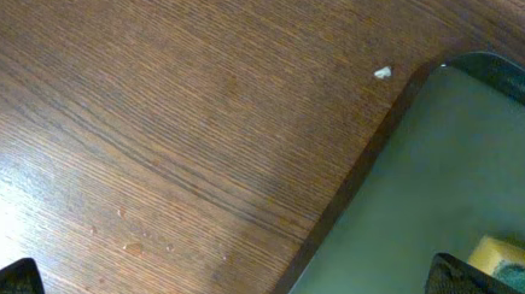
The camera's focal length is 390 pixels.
**Question:** Along the approach direction, how far must the gripper still advance to reach the sponge at <500, 259> in cm?
**Answer:** The sponge at <500, 259> is 10.5 centimetres ahead.

**Question:** How far across, left or right, is the sponge at <500, 259> from the jaws in cm?
**Answer:** Should be 15.6 centimetres to the right.

